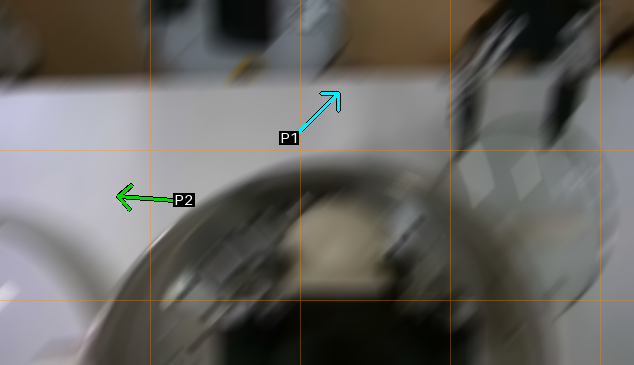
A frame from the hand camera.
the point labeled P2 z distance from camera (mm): 369
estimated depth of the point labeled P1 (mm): 416
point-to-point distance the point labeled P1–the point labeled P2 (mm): 290
